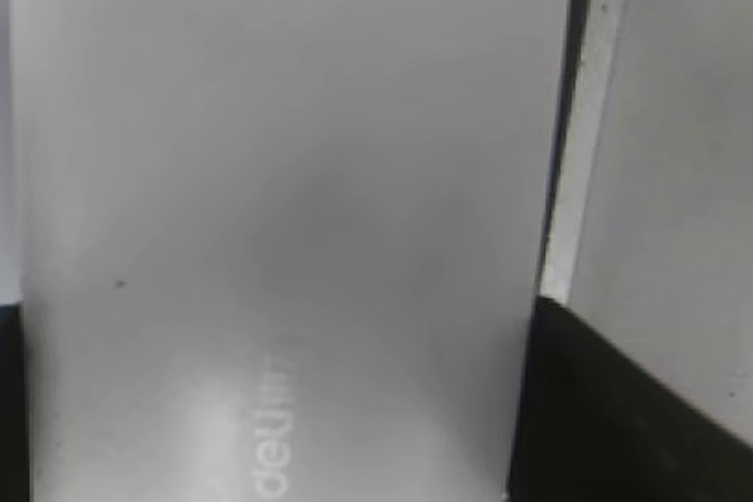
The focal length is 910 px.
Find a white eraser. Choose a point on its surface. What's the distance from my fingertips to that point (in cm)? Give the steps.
Where the fingertips would meet: at (271, 362), depth ≈ 12.1 cm
White eraser: at (285, 132), depth ≈ 10.1 cm
Ahead = object depth − fingertip depth = 10.1 − 12.1 = -2.0 cm
Right of the fingertips ≈ 0.2 cm
Down from the fingertips ≈ -3.0 cm
Total distance = √(ahead² + right² + down²) = √((-2.0)² + 0.2² + (-3.0)²) = 3.6 cm
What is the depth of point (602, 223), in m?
0.149
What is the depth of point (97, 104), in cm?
10.0
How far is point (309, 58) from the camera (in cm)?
10.0
